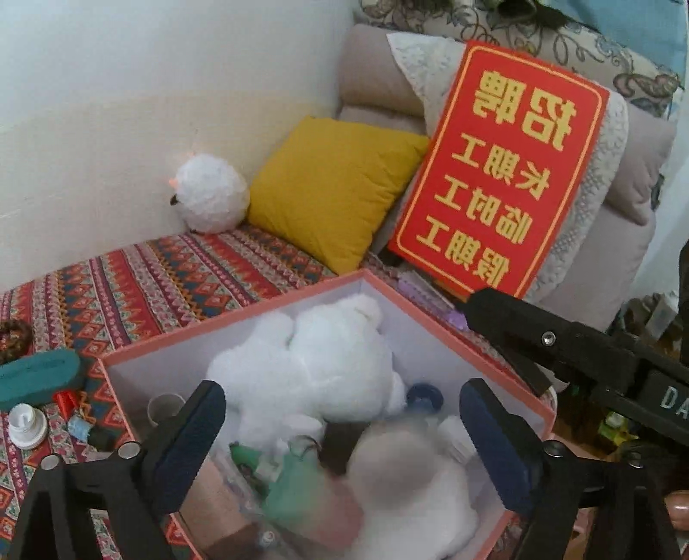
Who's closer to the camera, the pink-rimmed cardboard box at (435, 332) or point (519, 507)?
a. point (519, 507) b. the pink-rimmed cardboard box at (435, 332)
a
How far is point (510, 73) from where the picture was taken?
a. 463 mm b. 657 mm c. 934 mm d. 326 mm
a
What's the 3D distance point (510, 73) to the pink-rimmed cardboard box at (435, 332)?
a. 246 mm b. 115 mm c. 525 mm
c
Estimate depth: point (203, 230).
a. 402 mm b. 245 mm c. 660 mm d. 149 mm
c
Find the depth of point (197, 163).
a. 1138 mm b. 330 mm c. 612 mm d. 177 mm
c
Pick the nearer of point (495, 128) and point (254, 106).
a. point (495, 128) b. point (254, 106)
a
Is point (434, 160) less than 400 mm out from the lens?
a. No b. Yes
a
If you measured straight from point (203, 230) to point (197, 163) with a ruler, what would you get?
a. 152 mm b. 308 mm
a
